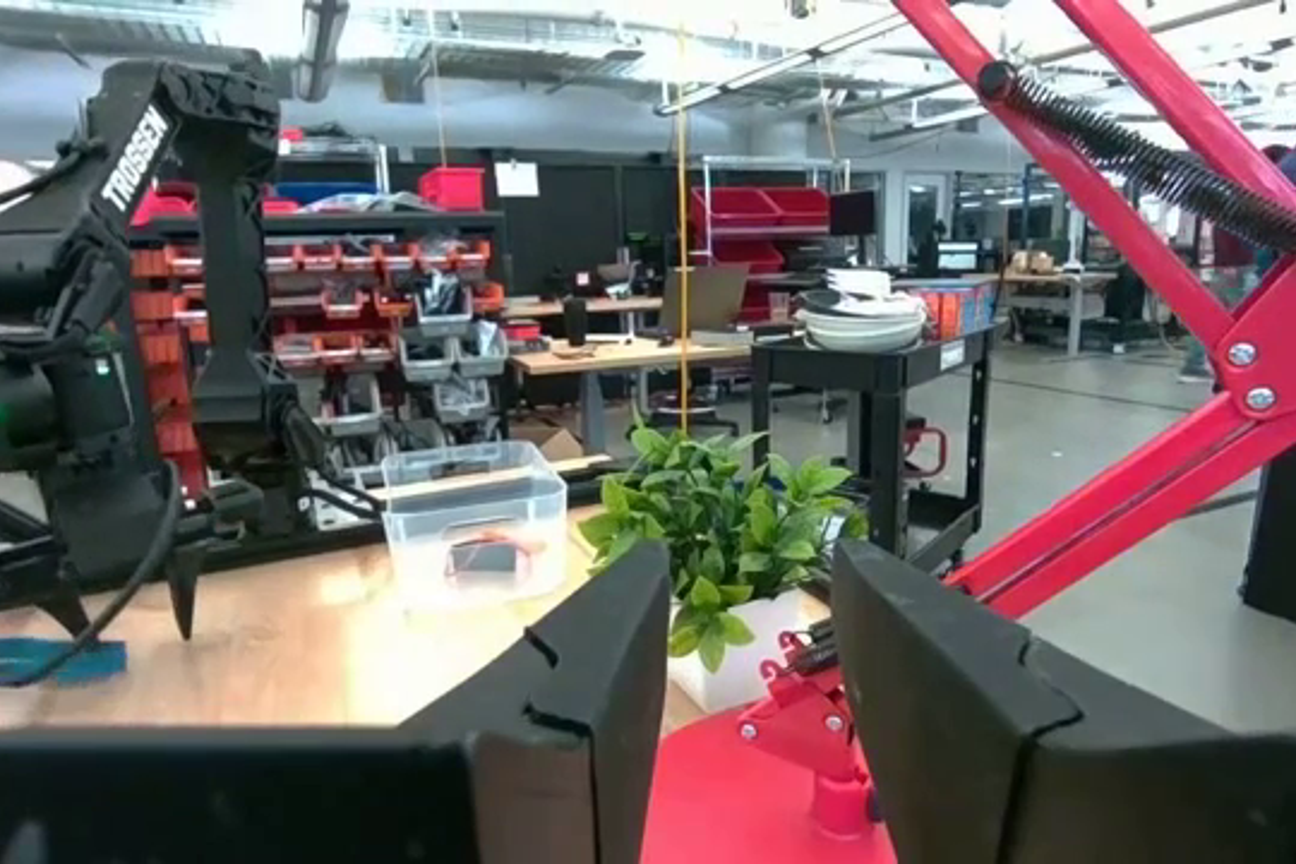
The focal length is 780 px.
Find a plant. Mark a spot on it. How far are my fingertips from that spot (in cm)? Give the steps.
Where the fingertips would meet: pixel (747, 569), depth: about 10.9 cm
Plant: pixel (740, 524), depth: about 40.0 cm
Forward = object depth - fingertip depth = 40.0 - 10.9 = 29.1 cm
Right of the fingertips: about 2.4 cm
Down from the fingertips: about 2.7 cm
Distance = sqrt(forward^2 + right^2 + down^2) = sqrt(29.1^2 + 2.4^2 + 2.7^2) = 29.3 cm
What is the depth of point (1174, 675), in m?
1.88
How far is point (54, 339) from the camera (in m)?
0.43
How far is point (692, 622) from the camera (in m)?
0.37
